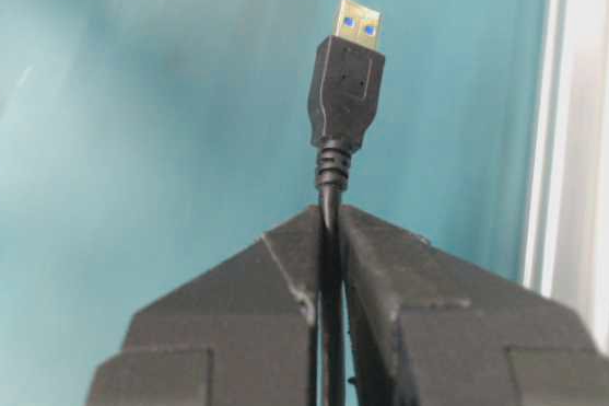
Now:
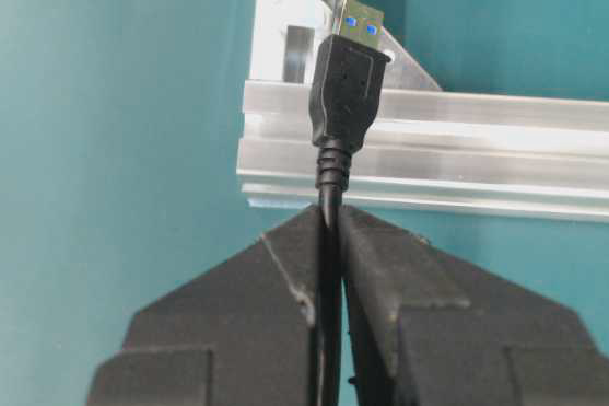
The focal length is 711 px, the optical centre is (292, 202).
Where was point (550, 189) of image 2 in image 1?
out of view
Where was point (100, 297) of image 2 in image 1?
out of view
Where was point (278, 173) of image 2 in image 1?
out of view
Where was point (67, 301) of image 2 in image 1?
out of view
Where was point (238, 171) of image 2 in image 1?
out of view
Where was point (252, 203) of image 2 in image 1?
out of view
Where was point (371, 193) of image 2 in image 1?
out of view
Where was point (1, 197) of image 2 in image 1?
out of view
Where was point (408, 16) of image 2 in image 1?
out of view
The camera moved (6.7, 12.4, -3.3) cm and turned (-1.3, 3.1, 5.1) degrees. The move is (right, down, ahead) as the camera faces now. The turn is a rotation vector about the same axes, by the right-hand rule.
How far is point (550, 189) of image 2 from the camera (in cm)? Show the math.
Match in image 1: out of view, so can't triangulate
Estimated depth ≈ 20.4 cm
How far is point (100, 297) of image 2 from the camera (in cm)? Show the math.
Match in image 1: out of view, so can't triangulate
Estimated depth ≈ 22.3 cm
